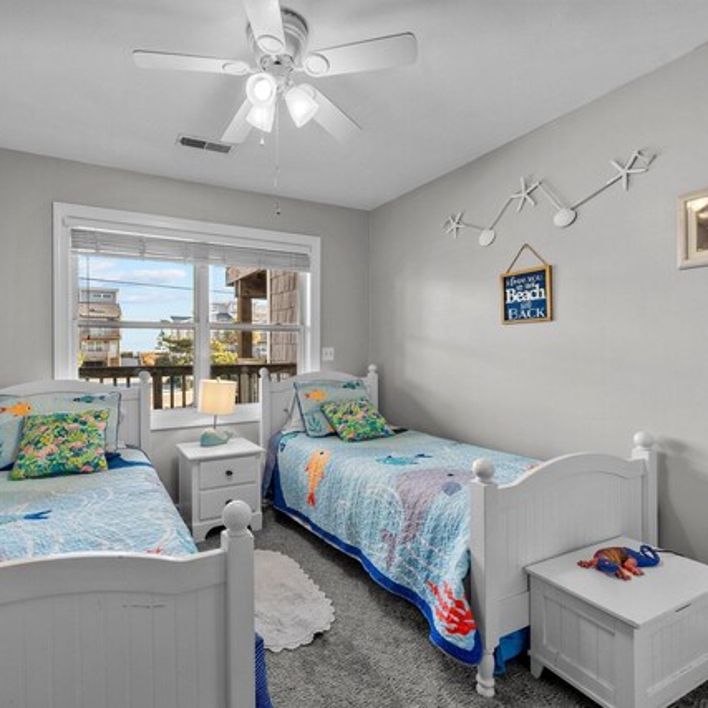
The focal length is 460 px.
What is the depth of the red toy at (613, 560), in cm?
171.4
